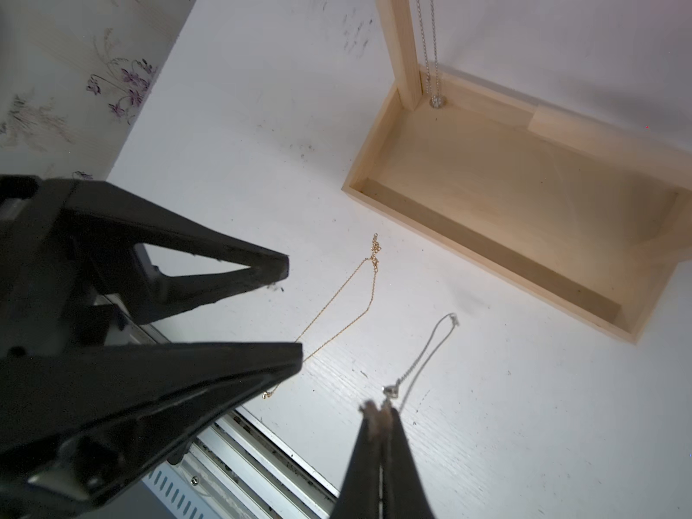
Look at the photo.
Q1. What's the range from the camera to the point at (120, 170)?
A1. 48.6 centimetres

Q2. the point at (397, 25) vs the point at (358, 241), which is further away
A2. The point at (358, 241)

Q3. need distance the point at (148, 151) to the point at (120, 170)
A3. 5.6 centimetres

Q4. I'd like to know which is nearer the camera: the point at (250, 378) or the point at (645, 112).
A4. The point at (250, 378)

Q5. Which one's nearer, the point at (67, 401) or the point at (148, 151)?
A5. The point at (67, 401)

Q6. Checking: how far is the point at (645, 112) from the point at (250, 378)?
A6. 40.7 centimetres

Q7. Can you measure the point at (397, 25) to the point at (358, 241)?
A7. 19.6 centimetres

